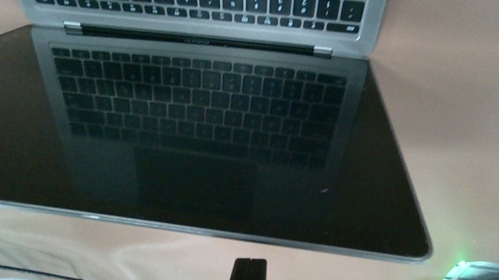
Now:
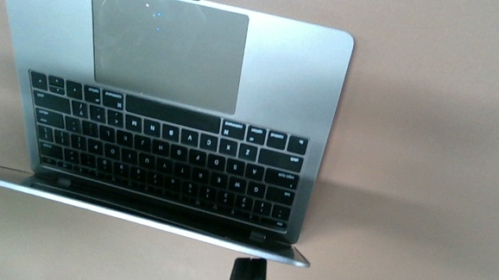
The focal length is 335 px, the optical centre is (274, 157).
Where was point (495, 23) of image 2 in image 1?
out of view
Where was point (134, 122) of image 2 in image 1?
out of view
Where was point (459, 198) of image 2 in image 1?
out of view
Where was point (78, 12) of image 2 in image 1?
out of view
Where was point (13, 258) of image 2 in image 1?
hidden
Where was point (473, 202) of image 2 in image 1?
out of view
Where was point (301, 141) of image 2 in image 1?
out of view
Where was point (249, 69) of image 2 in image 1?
out of view
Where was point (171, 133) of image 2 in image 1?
out of view
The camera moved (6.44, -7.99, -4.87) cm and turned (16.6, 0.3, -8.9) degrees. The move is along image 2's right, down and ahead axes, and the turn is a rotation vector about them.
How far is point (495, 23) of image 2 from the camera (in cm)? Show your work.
Same point in image 1: out of view, so can't triangulate
Depth ≈ 24.3 cm
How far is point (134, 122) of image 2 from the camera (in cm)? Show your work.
Same point in image 1: out of view, so can't triangulate
Depth ≈ 31.7 cm
